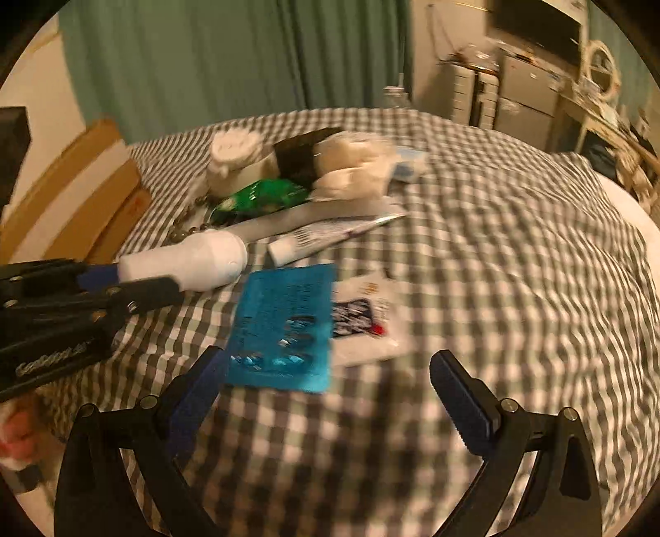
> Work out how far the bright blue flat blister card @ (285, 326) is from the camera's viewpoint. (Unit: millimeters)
Approximately 150 mm.
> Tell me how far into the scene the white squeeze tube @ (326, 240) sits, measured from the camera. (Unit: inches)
The depth is 7.5 in.
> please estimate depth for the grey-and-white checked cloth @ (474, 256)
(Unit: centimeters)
Estimated at 16.8 cm.
